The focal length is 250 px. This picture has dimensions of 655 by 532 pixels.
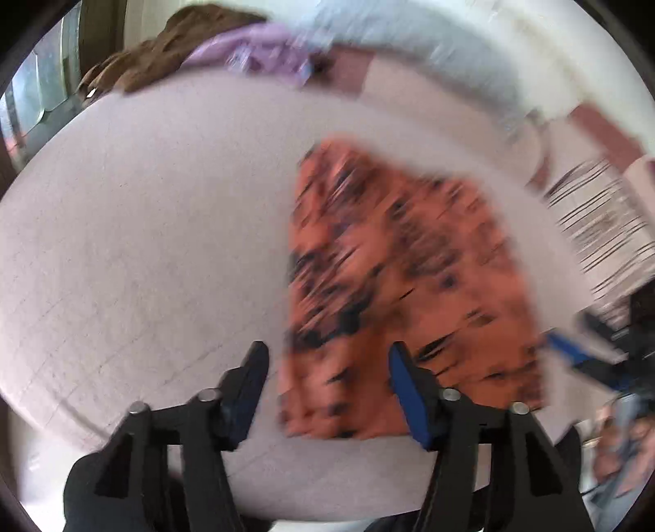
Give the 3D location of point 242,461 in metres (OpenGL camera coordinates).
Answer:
(-0.052, -0.111, -0.117)

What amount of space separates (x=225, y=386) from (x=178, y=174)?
0.217 metres

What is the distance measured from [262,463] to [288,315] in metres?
0.102

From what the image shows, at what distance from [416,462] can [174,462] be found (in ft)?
0.542

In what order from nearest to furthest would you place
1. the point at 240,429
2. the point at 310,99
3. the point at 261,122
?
1. the point at 240,429
2. the point at 261,122
3. the point at 310,99

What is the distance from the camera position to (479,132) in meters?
0.451

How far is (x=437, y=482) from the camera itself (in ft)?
0.136

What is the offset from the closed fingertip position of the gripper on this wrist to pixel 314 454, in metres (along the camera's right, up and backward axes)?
(-0.008, -0.077, -0.001)

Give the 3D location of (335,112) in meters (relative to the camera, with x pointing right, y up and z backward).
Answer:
(0.013, 0.282, -0.355)

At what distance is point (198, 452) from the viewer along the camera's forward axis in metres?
0.049

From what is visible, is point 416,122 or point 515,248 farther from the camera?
point 416,122

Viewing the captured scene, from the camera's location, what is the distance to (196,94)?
11.39 inches

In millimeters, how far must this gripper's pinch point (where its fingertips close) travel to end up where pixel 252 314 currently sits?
61

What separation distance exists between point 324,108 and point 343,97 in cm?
10.8

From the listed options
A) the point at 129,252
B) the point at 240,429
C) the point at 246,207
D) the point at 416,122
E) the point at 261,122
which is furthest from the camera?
the point at 416,122

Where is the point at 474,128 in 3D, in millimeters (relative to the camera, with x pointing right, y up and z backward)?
(354, 363, -446)

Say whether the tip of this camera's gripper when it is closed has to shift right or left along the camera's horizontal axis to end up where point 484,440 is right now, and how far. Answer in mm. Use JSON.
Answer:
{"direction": "right", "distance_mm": 55}

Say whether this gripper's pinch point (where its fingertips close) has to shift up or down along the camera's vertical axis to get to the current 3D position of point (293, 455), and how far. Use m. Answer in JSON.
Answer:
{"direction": "down", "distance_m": 0.075}

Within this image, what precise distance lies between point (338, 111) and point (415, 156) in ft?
0.500

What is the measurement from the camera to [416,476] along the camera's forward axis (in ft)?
0.444

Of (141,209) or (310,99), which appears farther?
(310,99)

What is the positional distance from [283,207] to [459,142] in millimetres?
519

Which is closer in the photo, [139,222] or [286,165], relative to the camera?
[139,222]

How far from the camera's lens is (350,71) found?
39.6 cm

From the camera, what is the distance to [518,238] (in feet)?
1.114

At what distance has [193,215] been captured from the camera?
18.3 cm

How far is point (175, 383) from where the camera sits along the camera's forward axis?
124mm
